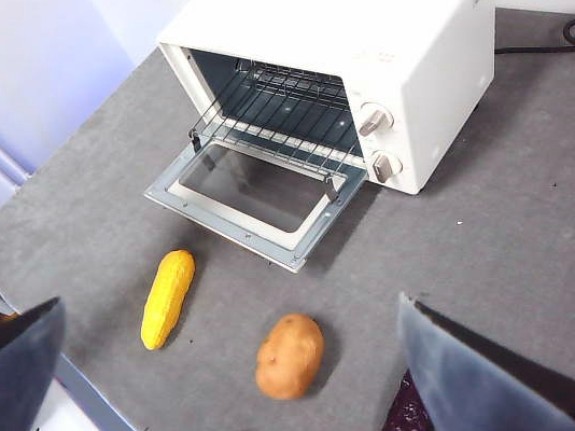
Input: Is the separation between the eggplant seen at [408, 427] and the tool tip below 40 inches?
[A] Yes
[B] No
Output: [A]
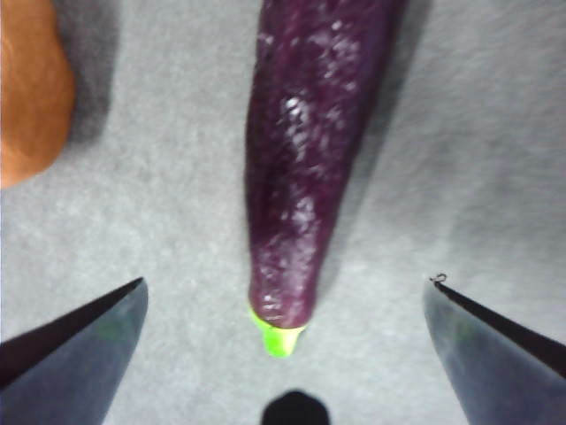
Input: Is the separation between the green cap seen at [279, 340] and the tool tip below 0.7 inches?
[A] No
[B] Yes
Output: [A]
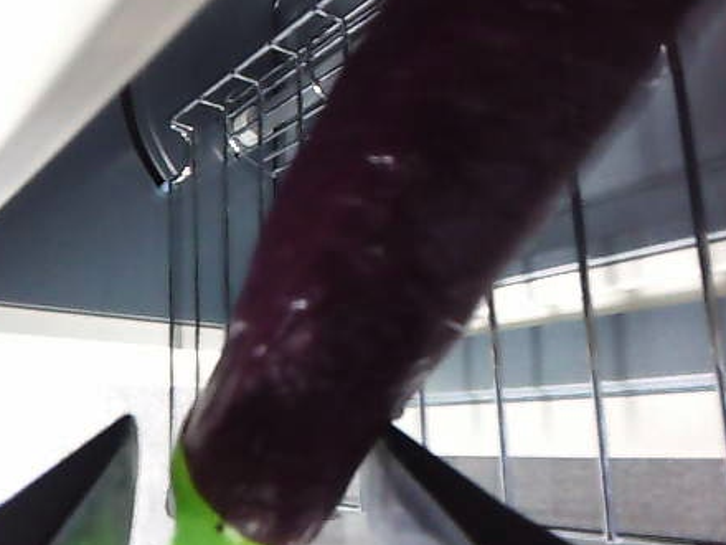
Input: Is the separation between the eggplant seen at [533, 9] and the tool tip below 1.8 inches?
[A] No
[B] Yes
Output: [A]
